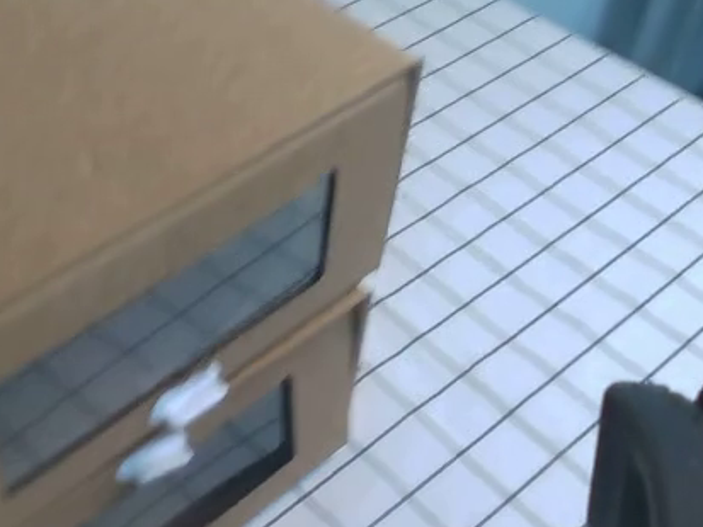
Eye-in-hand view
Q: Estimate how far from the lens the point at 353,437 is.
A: 61.4 centimeters
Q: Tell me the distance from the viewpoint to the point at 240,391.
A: 47.2 centimeters
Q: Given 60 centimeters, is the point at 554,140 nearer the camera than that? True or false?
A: False
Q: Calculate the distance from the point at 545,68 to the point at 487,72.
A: 5.0 centimeters
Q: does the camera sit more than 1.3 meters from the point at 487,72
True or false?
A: False
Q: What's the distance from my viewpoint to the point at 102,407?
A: 39.6 centimeters
